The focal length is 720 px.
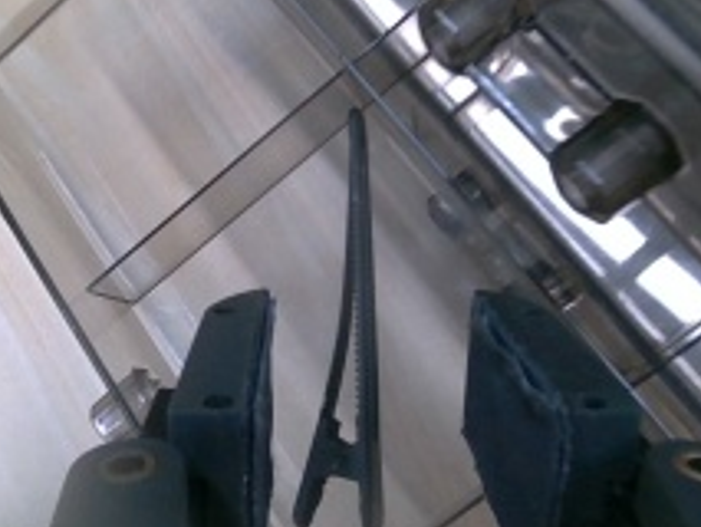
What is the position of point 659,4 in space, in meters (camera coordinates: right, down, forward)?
(0.029, -0.024, 0.071)

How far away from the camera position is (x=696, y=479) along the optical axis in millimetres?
67

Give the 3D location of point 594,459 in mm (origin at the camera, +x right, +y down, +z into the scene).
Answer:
(25, 20, 74)

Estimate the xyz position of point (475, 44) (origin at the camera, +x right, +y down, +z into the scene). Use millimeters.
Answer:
(15, -26, 89)

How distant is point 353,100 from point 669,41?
0.119 m

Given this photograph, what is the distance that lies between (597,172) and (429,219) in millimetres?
92

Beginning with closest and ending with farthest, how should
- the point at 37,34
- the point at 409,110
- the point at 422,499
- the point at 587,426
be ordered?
the point at 587,426, the point at 422,499, the point at 409,110, the point at 37,34

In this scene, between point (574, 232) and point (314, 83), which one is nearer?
point (574, 232)

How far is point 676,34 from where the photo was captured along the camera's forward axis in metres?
0.070

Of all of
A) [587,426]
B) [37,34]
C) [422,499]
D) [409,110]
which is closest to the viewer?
[587,426]

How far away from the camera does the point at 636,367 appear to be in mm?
156

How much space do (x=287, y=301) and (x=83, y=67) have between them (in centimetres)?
9.3

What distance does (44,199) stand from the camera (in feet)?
0.638

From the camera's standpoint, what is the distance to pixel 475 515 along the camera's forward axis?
15.7cm

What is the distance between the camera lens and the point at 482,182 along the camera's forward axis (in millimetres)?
172

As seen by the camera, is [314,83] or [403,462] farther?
[314,83]

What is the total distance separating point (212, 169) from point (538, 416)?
0.424 ft

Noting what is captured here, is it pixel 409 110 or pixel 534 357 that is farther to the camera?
pixel 409 110

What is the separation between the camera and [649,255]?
16.0 cm

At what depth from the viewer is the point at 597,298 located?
16.1cm

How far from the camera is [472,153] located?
17.4 cm

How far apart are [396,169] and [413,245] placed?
2.0cm

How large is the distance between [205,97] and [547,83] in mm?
124
